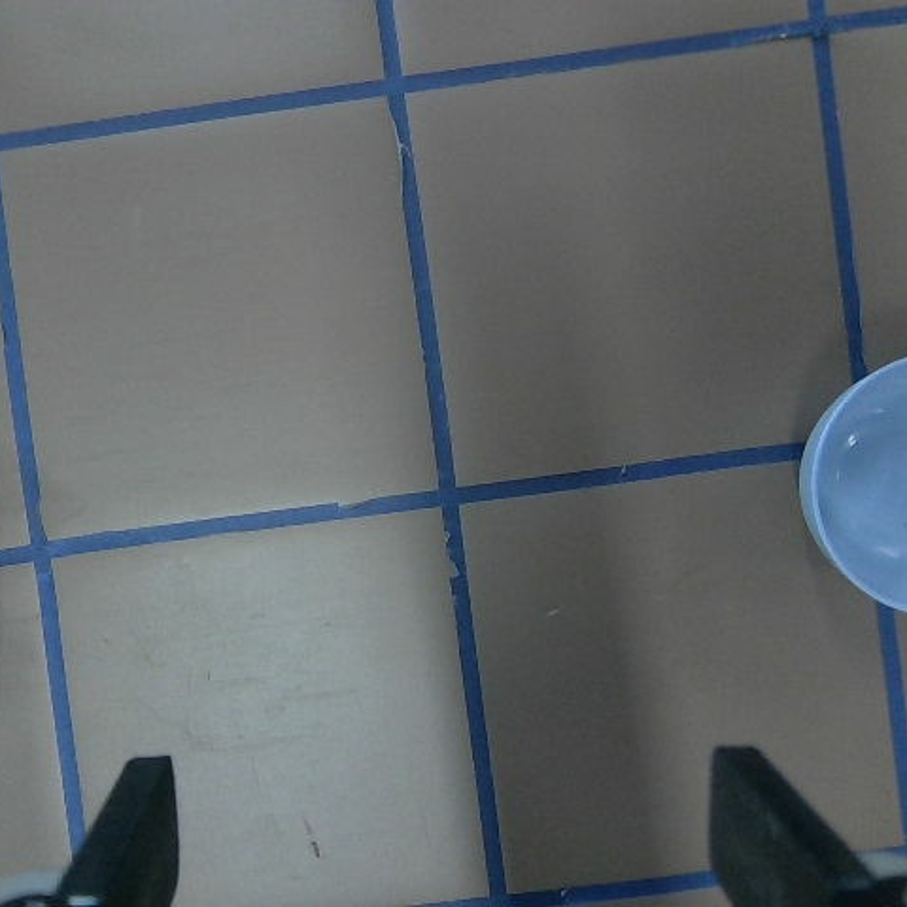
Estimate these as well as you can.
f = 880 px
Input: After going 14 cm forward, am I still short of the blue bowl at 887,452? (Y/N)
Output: Y
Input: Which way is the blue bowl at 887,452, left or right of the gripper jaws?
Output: Right
